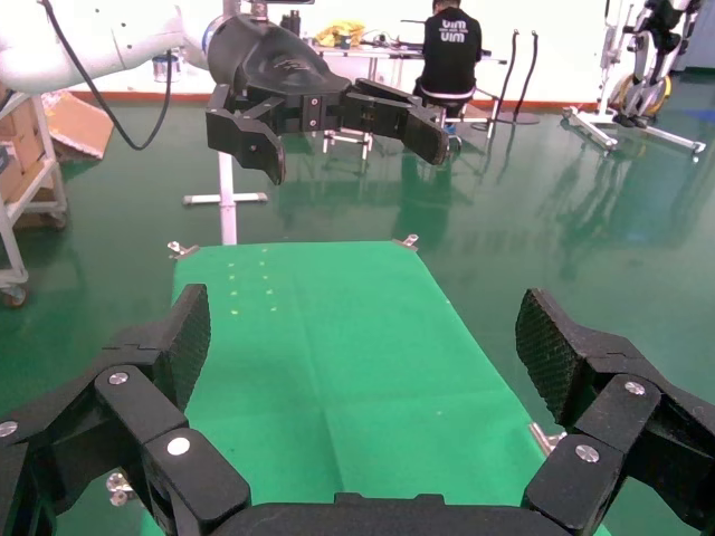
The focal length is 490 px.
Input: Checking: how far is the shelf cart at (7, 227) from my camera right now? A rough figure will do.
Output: about 1.7 m
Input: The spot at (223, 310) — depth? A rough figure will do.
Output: about 1.0 m
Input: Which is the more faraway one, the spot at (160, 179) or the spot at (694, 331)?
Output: the spot at (160, 179)
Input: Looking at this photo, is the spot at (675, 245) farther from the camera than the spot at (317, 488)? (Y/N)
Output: Y
